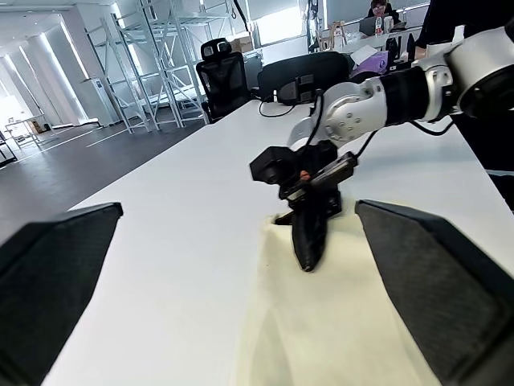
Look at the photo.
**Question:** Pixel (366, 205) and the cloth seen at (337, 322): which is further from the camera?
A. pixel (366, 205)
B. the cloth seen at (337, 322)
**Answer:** B

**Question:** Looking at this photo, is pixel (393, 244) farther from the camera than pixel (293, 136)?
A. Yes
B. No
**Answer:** B

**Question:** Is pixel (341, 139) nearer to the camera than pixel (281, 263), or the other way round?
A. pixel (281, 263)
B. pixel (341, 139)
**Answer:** A

